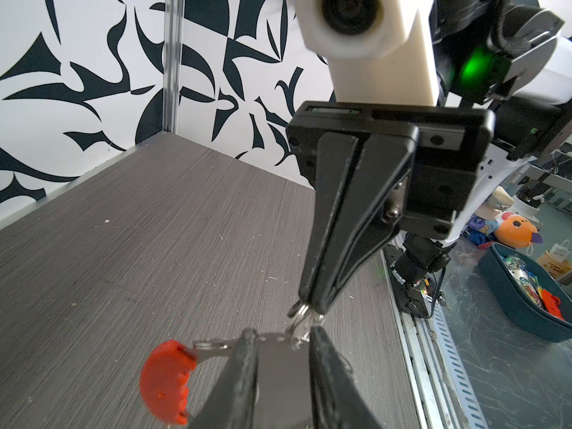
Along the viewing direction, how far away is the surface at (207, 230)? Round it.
Approx. 0.52 m
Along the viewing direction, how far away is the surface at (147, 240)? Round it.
Approx. 0.45 m
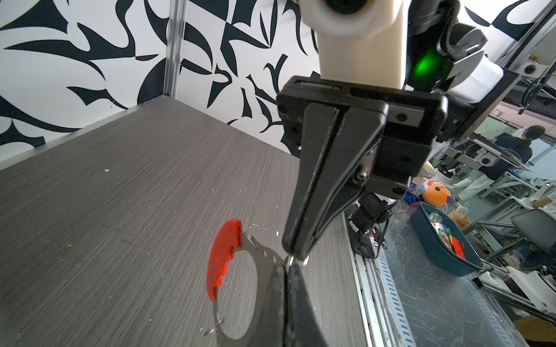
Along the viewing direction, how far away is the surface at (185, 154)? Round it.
Approx. 0.54 m
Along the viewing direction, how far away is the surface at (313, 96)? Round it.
Approx. 0.12 m
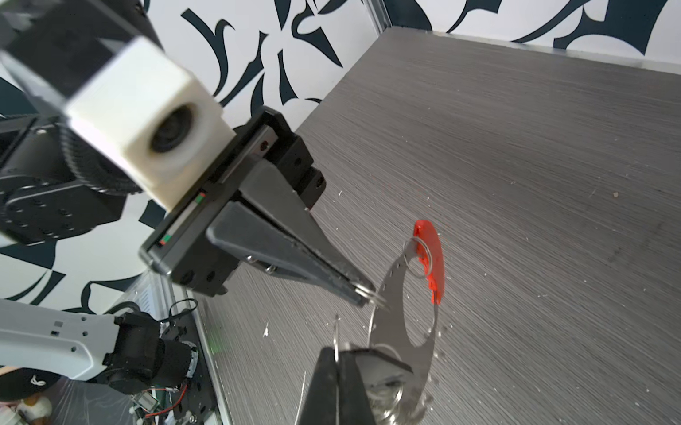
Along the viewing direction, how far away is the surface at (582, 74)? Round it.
Approx. 0.41 m
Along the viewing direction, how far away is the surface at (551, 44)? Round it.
Approx. 0.48 m
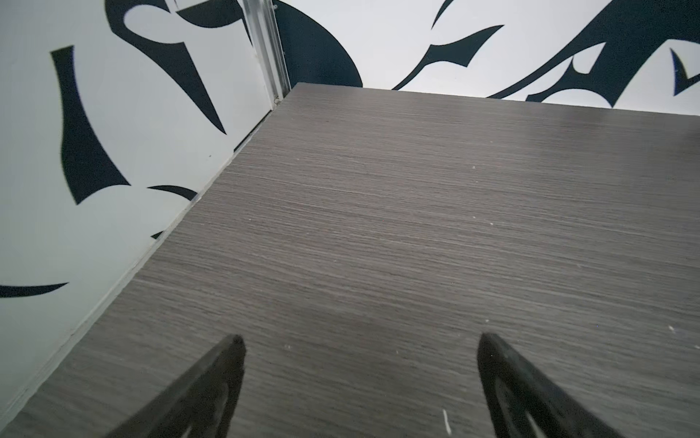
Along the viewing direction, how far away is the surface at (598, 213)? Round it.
Approx. 0.22 m
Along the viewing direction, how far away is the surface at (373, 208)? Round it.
Approx. 0.24 m
